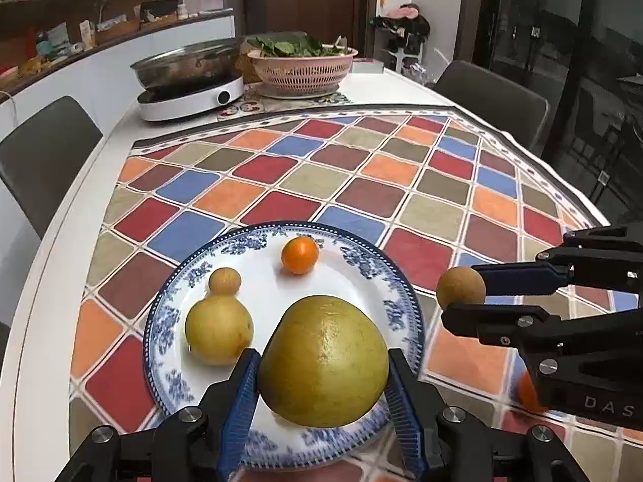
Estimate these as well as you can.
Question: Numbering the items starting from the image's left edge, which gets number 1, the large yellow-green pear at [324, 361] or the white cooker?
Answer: the white cooker

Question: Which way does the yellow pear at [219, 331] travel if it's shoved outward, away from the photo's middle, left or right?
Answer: left

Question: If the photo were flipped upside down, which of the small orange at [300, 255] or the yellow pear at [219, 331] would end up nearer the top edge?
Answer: the yellow pear

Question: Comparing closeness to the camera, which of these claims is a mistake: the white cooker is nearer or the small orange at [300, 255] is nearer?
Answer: the white cooker is nearer

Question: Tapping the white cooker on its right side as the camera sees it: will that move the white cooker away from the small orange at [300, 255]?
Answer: yes

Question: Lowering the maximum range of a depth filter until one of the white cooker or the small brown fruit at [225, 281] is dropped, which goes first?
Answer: the white cooker

